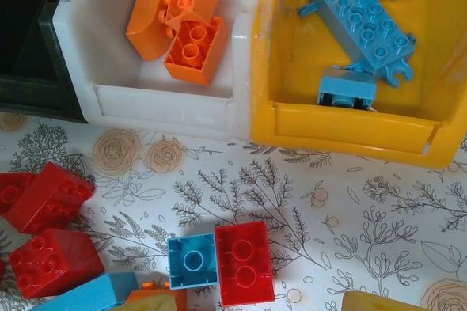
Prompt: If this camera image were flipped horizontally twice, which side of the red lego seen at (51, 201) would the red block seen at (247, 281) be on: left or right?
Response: right

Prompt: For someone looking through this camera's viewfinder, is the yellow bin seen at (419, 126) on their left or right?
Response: right

